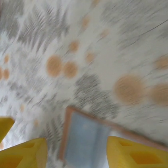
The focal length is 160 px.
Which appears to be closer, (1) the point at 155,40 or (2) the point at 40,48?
(1) the point at 155,40

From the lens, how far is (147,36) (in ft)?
0.644

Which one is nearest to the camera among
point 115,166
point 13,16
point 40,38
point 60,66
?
point 115,166

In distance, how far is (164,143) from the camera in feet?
0.620

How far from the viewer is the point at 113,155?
0.080 metres

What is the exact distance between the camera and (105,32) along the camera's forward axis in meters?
0.229

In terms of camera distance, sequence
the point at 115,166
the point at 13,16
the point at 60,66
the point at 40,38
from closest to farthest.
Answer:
the point at 115,166 < the point at 60,66 < the point at 40,38 < the point at 13,16

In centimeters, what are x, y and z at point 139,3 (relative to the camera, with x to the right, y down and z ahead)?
(7.0, -10.3, 20.0)

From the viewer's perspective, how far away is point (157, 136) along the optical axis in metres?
0.193

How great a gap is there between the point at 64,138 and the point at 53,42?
180mm

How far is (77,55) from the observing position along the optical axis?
258 millimetres

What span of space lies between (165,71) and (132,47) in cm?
5.1

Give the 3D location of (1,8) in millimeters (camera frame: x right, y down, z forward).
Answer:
(-220, -200, 396)

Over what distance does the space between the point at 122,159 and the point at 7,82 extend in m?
0.387

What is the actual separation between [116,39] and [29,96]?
0.221 metres

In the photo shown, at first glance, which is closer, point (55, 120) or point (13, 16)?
point (55, 120)

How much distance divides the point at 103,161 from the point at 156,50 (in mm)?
174

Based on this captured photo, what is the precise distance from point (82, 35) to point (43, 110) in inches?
6.59

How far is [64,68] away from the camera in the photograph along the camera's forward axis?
27.5cm

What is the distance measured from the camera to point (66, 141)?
0.914 feet

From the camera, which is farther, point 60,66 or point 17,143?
point 17,143

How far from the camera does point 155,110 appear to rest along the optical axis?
19.3cm

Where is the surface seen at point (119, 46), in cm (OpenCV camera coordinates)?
(4.8, -5.2, 21.7)
